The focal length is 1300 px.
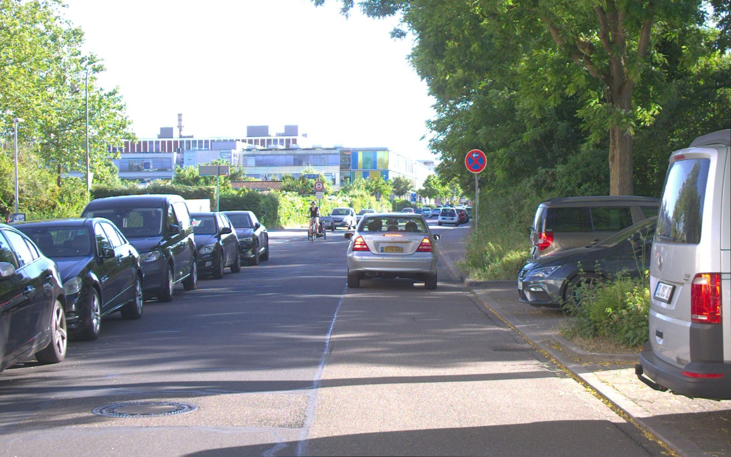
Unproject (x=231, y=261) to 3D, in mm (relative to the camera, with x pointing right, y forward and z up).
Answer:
(-2858, 28406, -816)

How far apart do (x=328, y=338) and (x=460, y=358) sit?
8.01 ft

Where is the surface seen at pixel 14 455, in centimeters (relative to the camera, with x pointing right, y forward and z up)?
(-217, 814, -143)

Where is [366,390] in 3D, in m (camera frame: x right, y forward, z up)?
(0.03, 10.97, -1.40)

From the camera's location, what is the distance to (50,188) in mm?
54611

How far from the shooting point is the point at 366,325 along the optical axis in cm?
1700

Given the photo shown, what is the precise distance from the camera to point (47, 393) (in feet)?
35.9

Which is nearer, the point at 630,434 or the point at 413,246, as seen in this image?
the point at 630,434

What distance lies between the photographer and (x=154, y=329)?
16852 mm

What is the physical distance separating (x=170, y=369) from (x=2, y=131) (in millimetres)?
52785

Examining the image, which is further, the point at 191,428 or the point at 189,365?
the point at 189,365

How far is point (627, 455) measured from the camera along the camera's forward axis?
8.29 meters

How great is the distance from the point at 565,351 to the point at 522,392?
2931 millimetres

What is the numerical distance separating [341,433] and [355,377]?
2.94 m

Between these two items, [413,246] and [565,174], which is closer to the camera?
[413,246]

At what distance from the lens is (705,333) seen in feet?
26.7

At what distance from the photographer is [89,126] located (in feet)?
230

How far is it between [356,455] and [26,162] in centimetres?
5294

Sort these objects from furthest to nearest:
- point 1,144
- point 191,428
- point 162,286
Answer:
point 1,144 → point 162,286 → point 191,428

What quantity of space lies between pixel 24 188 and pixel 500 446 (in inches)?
1837

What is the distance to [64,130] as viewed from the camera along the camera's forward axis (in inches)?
2725

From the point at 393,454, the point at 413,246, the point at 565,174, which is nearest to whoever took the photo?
the point at 393,454

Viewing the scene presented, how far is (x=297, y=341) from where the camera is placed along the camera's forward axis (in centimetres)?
1505
